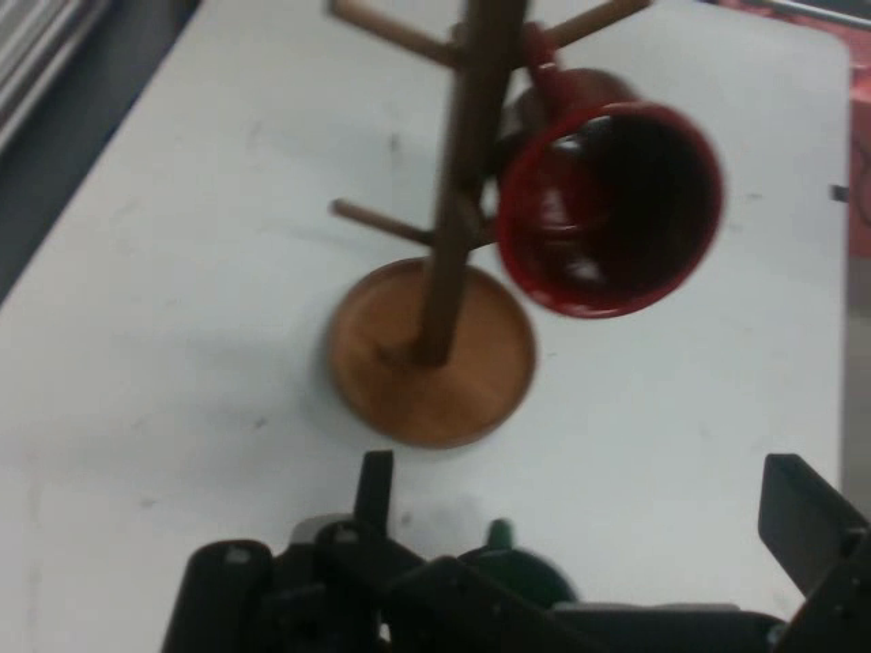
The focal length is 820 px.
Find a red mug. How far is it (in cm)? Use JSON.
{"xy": [613, 193], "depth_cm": 43.7}
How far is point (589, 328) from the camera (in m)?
0.61
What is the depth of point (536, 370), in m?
0.59
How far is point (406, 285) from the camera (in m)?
0.61
